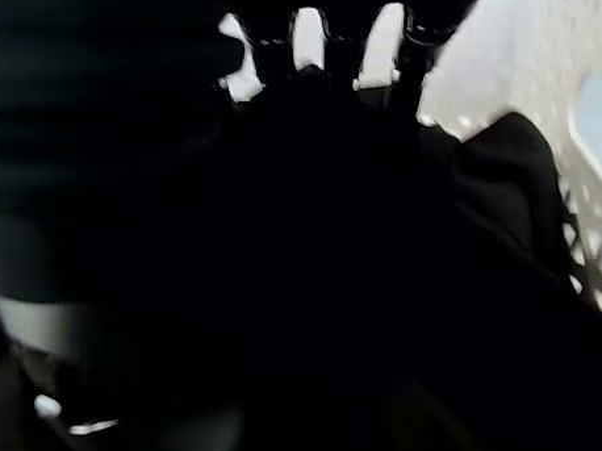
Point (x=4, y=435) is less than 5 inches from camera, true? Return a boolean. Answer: True
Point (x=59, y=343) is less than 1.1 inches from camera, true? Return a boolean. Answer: False
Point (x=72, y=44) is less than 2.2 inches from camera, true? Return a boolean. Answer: True
